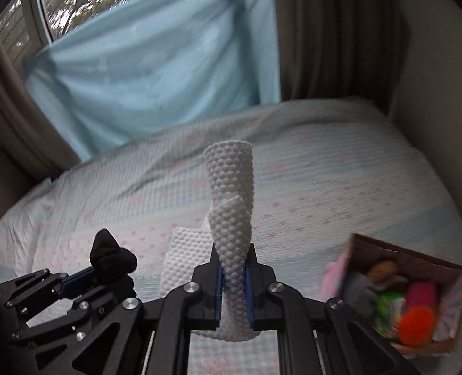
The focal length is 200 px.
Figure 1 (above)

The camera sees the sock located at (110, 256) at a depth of 0.110 m.
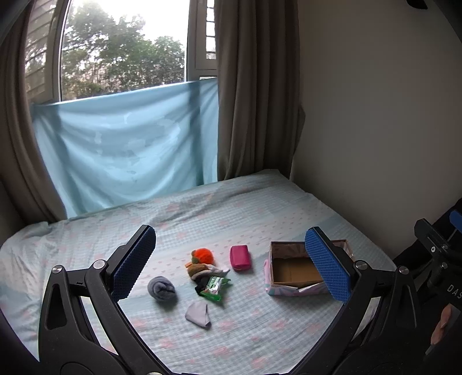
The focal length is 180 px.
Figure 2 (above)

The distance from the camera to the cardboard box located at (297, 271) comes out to 0.574 m.
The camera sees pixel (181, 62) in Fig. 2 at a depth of 0.907 m.
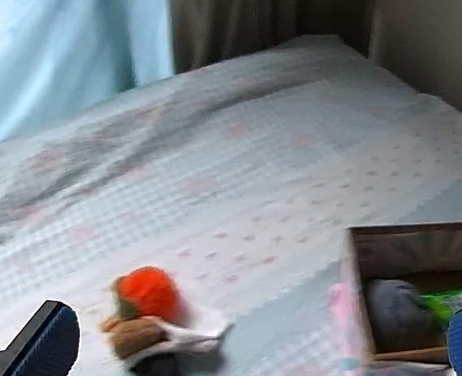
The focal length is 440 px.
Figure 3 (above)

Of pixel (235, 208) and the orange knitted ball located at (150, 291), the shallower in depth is the orange knitted ball located at (150, 291).
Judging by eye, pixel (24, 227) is 0.656 m from the camera.
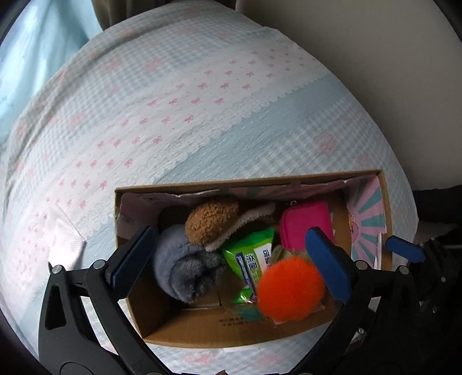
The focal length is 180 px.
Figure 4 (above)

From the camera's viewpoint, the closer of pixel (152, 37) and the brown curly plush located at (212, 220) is the brown curly plush located at (212, 220).
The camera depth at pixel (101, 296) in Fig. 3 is 0.569 m.
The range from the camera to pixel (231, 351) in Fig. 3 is 0.512 m.
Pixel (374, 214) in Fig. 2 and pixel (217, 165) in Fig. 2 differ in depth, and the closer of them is pixel (374, 214) in Fig. 2.
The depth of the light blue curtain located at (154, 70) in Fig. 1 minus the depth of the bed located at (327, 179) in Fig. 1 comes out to 0.276 m.
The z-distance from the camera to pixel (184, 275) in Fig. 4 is 0.154 m.
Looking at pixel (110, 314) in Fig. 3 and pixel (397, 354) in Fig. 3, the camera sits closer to pixel (397, 354) in Fig. 3.
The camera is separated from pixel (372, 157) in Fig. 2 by 0.705 m.
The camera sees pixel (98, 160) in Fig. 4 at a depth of 0.249 m.
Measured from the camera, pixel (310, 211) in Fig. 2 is 0.876 m away.
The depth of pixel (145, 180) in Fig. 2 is 1.103 m.
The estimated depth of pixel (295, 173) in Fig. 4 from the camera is 0.268 m.
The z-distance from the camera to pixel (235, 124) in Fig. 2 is 0.988 m.
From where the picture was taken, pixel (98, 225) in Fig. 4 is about 0.227 m away.
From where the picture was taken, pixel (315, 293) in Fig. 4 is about 0.136 m away.
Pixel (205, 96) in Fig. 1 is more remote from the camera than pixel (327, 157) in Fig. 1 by 0.371 m.
